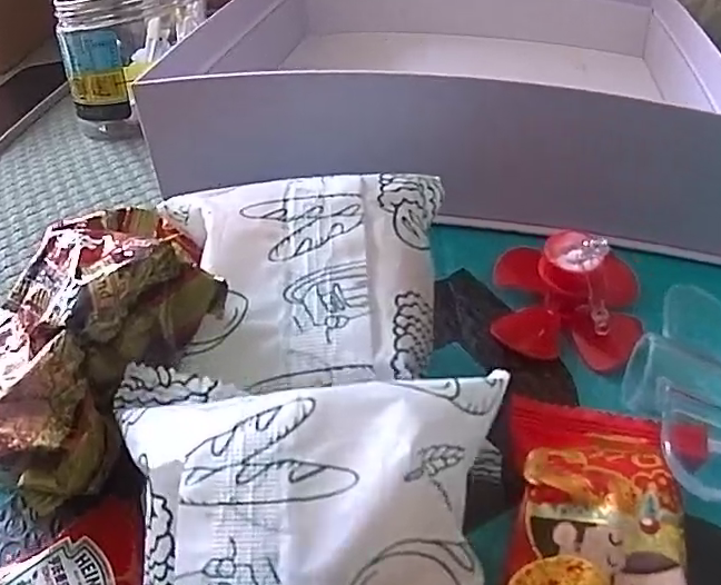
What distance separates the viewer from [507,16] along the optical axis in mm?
396

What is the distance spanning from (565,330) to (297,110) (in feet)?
0.38

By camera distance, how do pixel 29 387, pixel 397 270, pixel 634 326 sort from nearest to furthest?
pixel 29 387, pixel 397 270, pixel 634 326

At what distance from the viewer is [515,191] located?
23.6 cm

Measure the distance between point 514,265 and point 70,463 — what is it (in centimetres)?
15.0

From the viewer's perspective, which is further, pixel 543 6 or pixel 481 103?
pixel 543 6

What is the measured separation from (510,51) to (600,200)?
194mm

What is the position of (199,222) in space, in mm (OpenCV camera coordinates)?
(-42, -20, 179)

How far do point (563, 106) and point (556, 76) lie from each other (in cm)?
16.6

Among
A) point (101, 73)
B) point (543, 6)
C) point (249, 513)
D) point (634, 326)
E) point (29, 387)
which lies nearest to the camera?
point (249, 513)

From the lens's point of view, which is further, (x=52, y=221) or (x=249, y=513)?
(x=52, y=221)

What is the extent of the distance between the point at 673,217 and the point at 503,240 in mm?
63

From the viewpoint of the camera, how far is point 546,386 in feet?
0.64

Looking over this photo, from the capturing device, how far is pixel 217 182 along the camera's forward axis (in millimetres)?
258

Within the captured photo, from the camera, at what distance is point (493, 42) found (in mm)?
400

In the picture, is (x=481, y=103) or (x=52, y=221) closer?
(x=481, y=103)

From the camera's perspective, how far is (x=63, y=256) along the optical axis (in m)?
0.17

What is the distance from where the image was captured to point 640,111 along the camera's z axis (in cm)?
20.6

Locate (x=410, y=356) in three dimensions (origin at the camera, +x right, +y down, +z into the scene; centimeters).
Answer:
(1.1, 1.4, 15.4)

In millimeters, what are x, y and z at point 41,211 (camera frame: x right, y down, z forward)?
(-144, -44, 292)

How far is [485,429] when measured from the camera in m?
0.12

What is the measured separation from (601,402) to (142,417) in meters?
0.13

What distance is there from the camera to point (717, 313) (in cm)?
18.8
